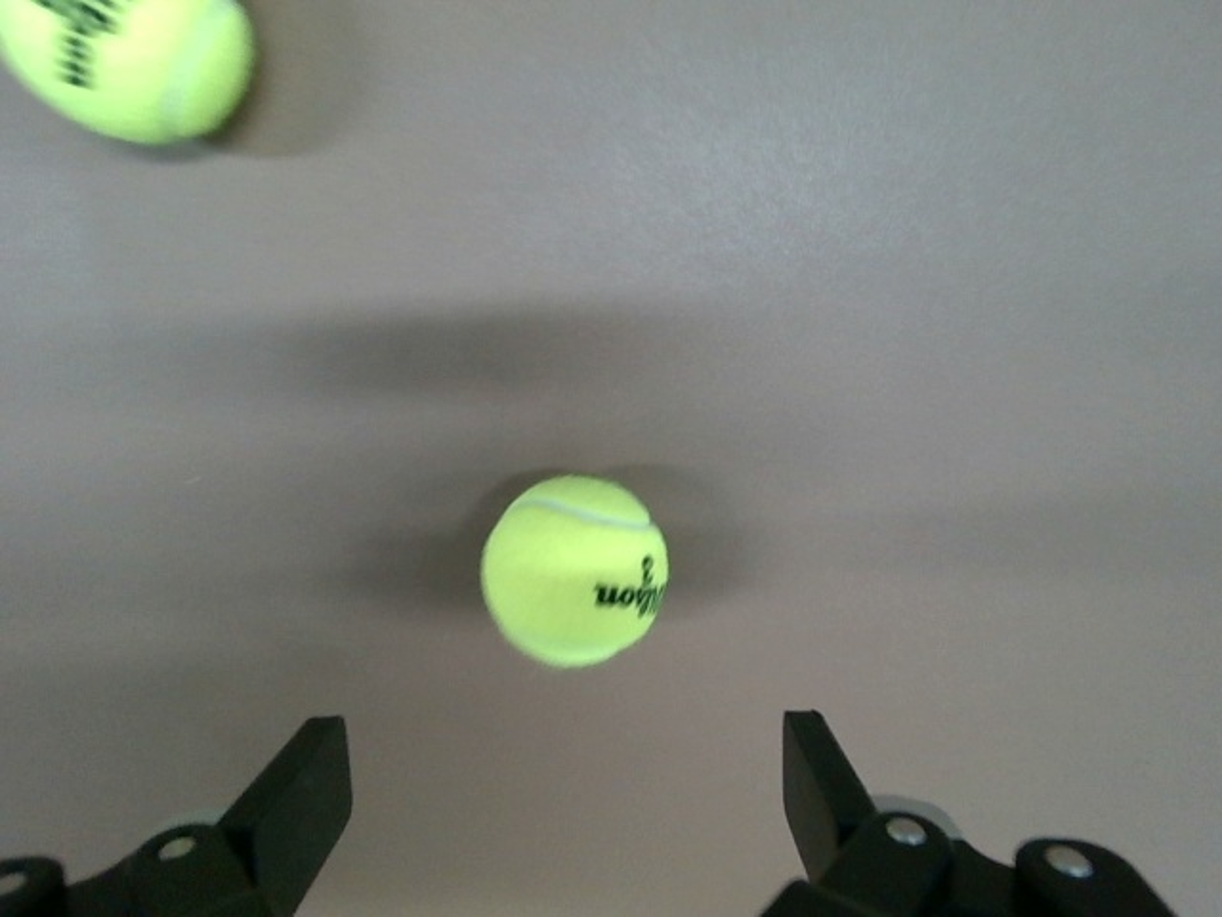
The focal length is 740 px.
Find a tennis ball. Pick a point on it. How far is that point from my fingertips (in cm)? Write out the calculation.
Where the fingertips would meet: pixel (566, 730), depth ≈ 16.4 cm
Tennis ball: pixel (575, 572), depth ≈ 25.2 cm
Forward = object depth − fingertip depth = 25.2 − 16.4 = 8.8 cm
Right of the fingertips ≈ -0.3 cm
Down from the fingertips ≈ -2.2 cm
Straight-line distance = √(forward² + right² + down²) = √(8.8² + (-0.3)² + (-2.2)²) = 9.1 cm
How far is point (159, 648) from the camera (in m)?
0.319
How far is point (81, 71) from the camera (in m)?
0.212
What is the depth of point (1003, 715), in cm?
32.9
